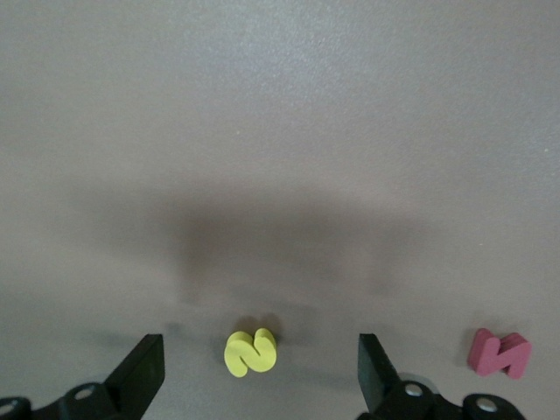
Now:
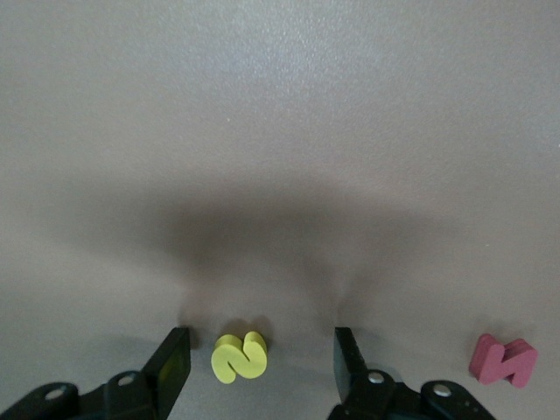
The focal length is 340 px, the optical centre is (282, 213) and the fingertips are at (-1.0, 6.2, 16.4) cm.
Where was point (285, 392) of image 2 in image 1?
[294, 385]
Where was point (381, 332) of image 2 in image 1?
[384, 328]
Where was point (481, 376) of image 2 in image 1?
[479, 368]
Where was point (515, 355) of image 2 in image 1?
[511, 348]
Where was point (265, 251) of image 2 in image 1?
[272, 253]
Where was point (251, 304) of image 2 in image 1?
[261, 302]
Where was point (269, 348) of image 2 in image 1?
[278, 343]
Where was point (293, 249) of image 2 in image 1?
[299, 251]
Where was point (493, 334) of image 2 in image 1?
[488, 328]
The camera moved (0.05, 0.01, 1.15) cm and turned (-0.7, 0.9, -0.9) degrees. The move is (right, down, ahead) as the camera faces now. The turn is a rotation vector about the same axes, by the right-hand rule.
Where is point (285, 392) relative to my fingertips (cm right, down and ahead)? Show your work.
Same point in image 1: (294, 385)
Lens distortion: small
Without the rotation = (294, 385) rotated by (0.7, -0.9, 0.9) degrees = (286, 380)
Disparity in y = 380 - 392 = -12 px
Pixels from centre = 380 - 213 = 167 px
Depth = (focal length · move down - pixels from centre · move ahead) / disparity = (340 · 0.01 - 167 · 1.15) / (-12) = (3.4 - 192.05) / (-12) = -188.65 / (-12) = 15.7 cm
Right of the camera = (x - centre x) · depth / focal length = (285 - 282) · 15.7 / 340 = 0.1 cm
Down from the camera = (y - centre y) · depth / focal length = (392 - 213) · 15.7 / 340 = 8.3 cm
Offset = (right, down, depth) - fingertips = (0.1, 8.3, 15.7) - (-1.0, 6.2, 16.4) = (1.1, 2.1, -0.7) cm
Between the fingers? no
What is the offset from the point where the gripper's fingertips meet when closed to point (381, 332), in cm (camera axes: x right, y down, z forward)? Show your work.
Same point in image 1: (384, 328)
Lens distortion: small
Without the rotation = (384, 328) rotated by (0.7, -0.9, 0.9) degrees = (376, 324)
Disparity in y = 324 - 332 = -8 px, too small to triangulate
Depth ≈ 15.6 cm
Right of the camera = (x - centre x) · depth / focal length = (381 - 282) · 15.6 / 340 = 4.5 cm
Down from the camera = (y - centre y) · depth / focal length = (332 - 213) · 15.6 / 340 = 5.5 cm
Offset = (right, down, depth) - fingertips = (4.5, 5.5, 15.6) - (-1.0, 6.2, 16.4) = (5.5, -0.7, -0.8) cm
Between the fingers? no
